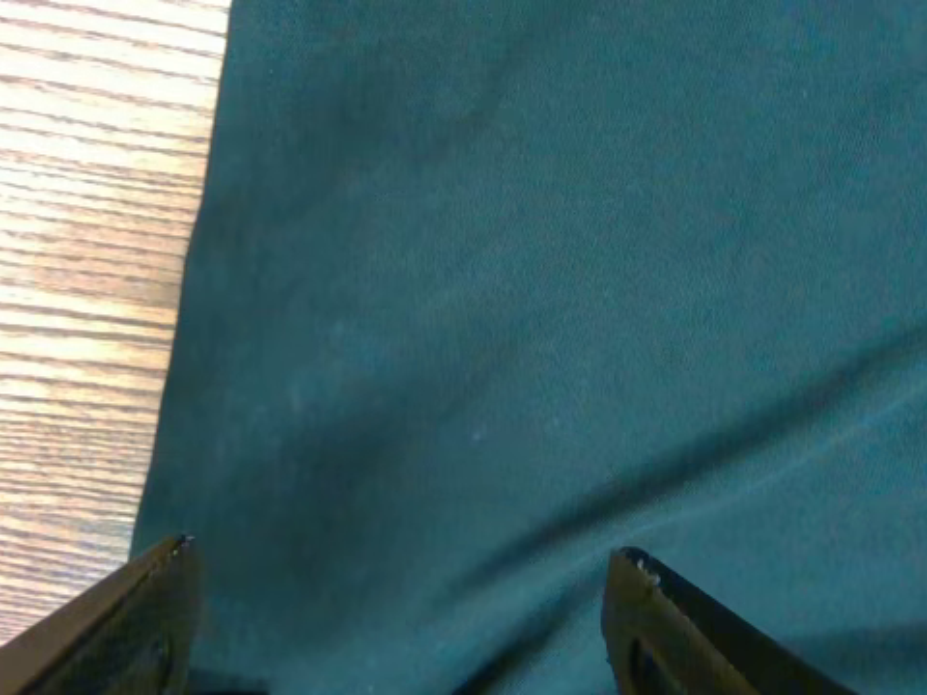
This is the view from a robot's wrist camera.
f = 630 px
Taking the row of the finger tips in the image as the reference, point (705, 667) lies below it.
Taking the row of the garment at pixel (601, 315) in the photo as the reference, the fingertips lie below it.
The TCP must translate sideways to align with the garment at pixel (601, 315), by 0.062 m right.
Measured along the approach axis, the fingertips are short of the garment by 0.113 m.
